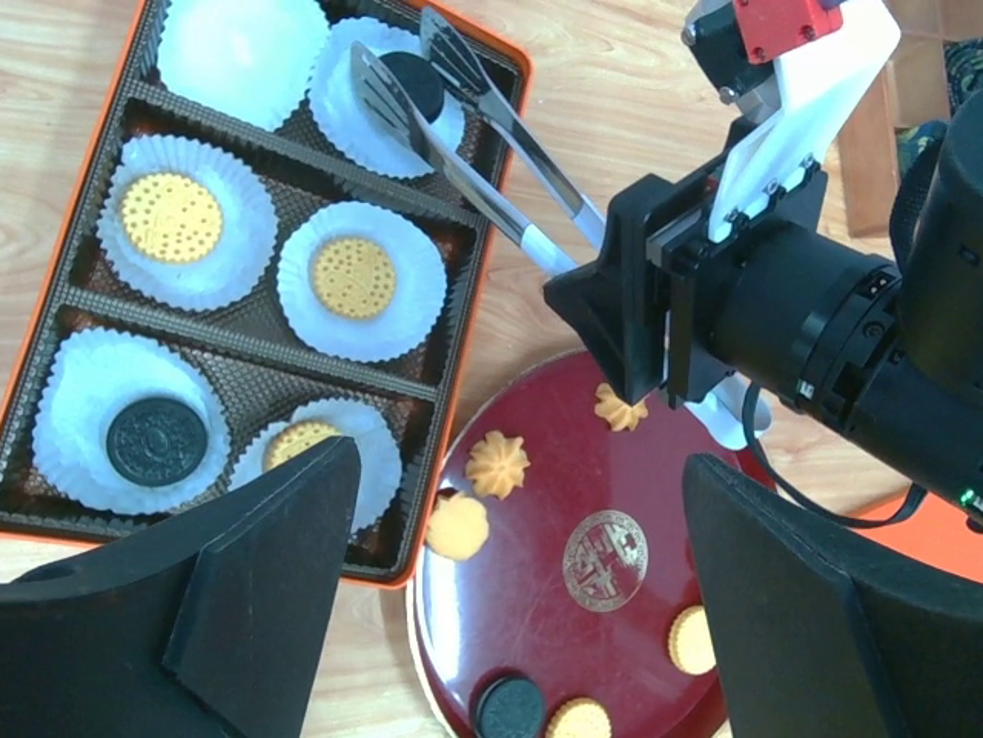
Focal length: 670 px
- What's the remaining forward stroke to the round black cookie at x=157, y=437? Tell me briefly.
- Roughly 10.5 centimeters ahead of the tips.
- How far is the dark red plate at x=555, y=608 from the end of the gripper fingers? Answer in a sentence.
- It measures 32.8 centimeters.
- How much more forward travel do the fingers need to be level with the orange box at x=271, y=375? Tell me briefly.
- Looks like 15.2 centimeters.
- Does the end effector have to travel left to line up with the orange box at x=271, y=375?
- yes
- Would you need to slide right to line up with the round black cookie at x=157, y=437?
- no
